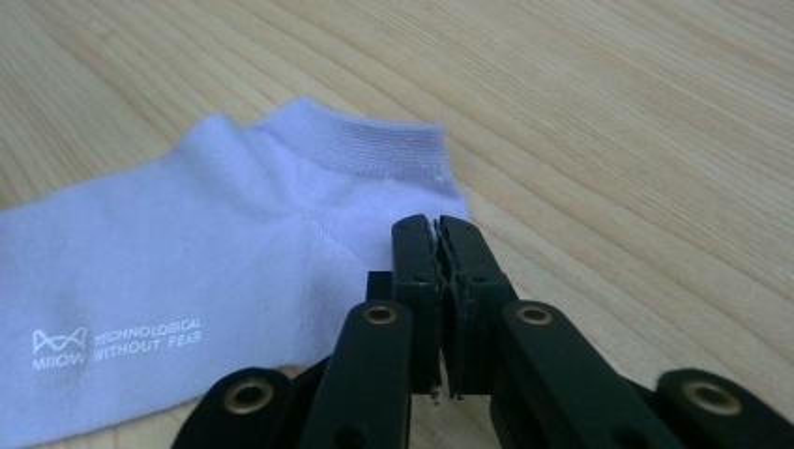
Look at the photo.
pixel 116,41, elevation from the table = 0 mm
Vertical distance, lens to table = 107 mm
